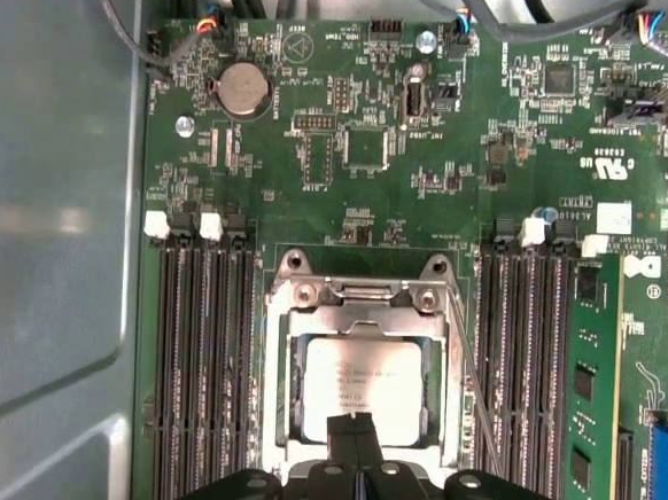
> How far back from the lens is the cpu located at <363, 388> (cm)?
16.9 cm
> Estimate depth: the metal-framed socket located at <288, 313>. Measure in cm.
17.3 cm
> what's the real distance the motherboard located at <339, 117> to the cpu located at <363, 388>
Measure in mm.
104 mm
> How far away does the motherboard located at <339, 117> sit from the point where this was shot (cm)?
17.9 cm
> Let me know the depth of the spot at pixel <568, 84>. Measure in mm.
176 mm
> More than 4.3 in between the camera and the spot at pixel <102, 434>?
Yes
